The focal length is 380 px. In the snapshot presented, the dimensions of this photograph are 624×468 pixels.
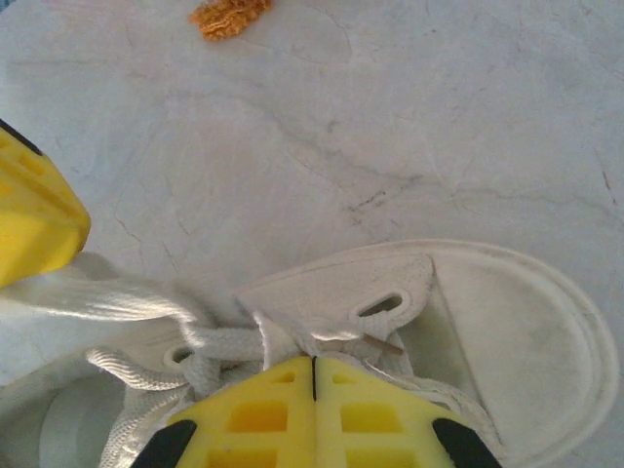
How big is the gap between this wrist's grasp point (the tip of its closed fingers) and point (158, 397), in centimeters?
5.2

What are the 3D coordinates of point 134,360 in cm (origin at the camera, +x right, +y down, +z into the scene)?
(-5.6, 4.0, 12.2)

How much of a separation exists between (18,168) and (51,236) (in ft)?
0.09

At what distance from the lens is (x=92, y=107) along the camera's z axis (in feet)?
1.01

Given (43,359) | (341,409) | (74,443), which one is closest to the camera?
(341,409)

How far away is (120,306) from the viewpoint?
0.12m

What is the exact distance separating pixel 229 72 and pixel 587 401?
27.2 centimetres

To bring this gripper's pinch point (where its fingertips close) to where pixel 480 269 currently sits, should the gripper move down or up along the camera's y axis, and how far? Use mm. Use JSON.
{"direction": "up", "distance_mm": 23}

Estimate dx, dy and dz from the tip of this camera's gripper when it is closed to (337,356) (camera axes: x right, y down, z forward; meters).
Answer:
(0.008, 0.003, 0.028)

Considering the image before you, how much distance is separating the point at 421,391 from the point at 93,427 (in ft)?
0.50

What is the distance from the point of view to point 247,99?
0.859 ft

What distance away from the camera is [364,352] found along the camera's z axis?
126 mm

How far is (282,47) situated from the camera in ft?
0.89

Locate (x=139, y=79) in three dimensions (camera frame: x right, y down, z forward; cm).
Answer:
(-13.3, -12.4, 30.2)

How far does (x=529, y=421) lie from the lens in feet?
0.38

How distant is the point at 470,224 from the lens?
0.19m

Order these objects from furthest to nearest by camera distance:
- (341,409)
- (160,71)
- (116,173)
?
(160,71), (116,173), (341,409)

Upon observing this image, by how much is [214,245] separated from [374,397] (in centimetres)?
17.3

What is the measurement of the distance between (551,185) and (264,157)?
0.16 m

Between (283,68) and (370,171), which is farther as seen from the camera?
(283,68)

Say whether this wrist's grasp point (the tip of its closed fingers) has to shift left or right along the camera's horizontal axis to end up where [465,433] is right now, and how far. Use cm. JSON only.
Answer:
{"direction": "right", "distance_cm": 2.3}

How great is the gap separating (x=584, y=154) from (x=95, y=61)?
1.204 ft

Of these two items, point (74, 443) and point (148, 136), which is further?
point (148, 136)

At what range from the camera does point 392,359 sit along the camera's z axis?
12.9 centimetres

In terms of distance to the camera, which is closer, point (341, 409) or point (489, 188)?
point (341, 409)

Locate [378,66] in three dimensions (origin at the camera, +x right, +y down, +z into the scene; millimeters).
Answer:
(45, -106, 240)

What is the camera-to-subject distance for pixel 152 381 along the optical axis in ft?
0.38
